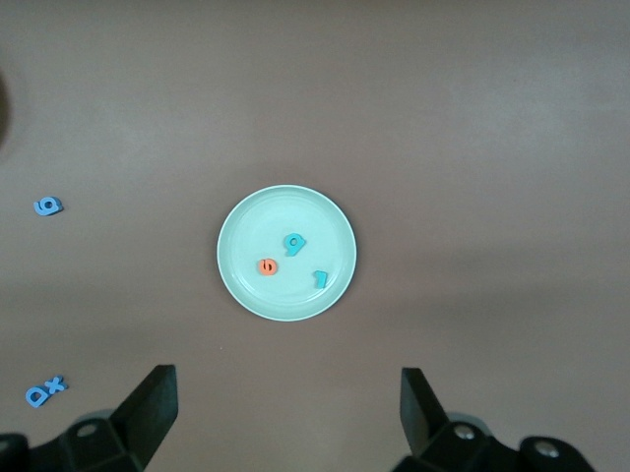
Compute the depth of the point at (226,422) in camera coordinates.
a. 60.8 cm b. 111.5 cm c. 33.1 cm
a
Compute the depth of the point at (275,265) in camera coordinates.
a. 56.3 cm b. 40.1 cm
a
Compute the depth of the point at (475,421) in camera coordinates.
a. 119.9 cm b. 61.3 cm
b
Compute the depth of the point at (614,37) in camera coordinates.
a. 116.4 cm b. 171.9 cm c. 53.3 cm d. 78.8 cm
c
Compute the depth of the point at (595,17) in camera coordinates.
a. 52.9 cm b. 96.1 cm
a
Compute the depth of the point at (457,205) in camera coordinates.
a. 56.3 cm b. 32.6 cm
a
